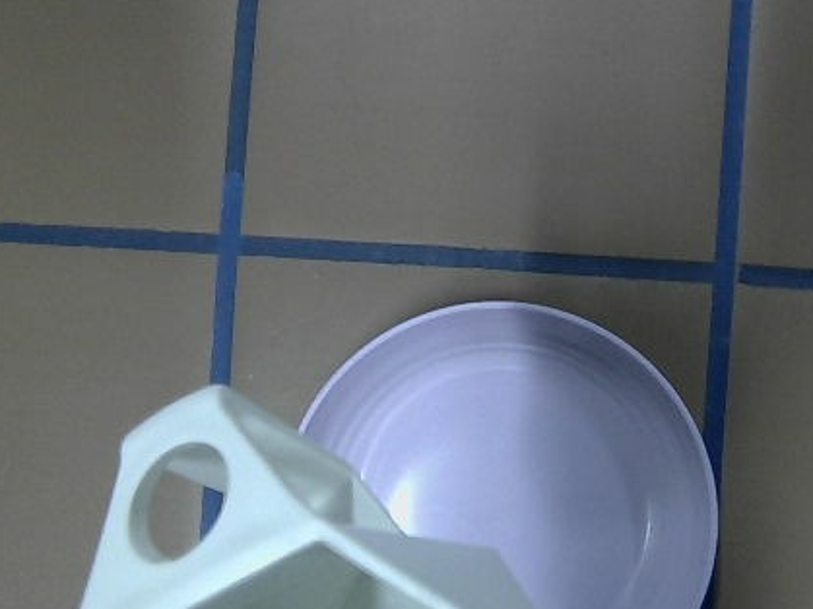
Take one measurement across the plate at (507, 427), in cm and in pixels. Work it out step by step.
Actual span ~ 18.4 cm
Opposite edges: (379, 337), (707, 579)
Span in pixels = sqrt((707 - 379)**2 + (579 - 337)**2) = 408 px
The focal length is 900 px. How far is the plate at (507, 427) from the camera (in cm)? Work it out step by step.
Depth = focal length * actual span / span in pixels = 900 * 18.4 / 408 = 40.6 cm
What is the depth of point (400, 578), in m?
0.163
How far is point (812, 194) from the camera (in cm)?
42.4
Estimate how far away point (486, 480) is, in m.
0.425
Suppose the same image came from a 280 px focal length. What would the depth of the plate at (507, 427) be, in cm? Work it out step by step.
Depth = focal length * actual span / span in pixels = 280 * 18.4 / 408 = 12.6 cm
